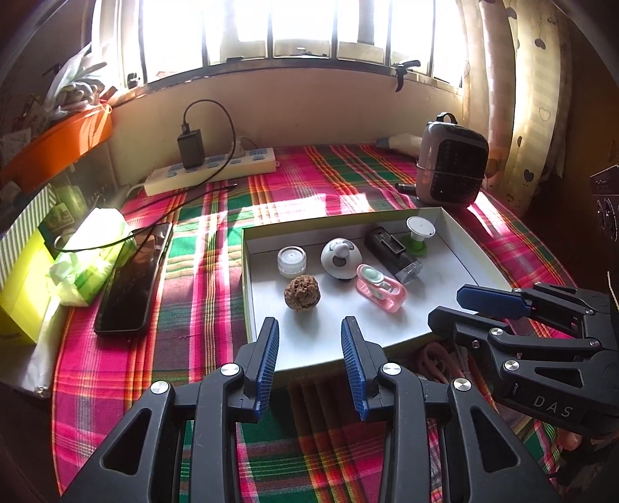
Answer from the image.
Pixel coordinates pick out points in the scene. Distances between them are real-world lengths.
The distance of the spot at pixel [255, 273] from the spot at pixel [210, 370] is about 102 mm.
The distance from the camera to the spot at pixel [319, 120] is 477 mm.
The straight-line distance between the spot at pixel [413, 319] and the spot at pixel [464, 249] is 117 mm.
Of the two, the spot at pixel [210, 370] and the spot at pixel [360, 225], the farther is the spot at pixel [360, 225].
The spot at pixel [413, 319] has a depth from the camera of 194 mm.
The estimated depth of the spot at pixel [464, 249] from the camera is 236 mm.
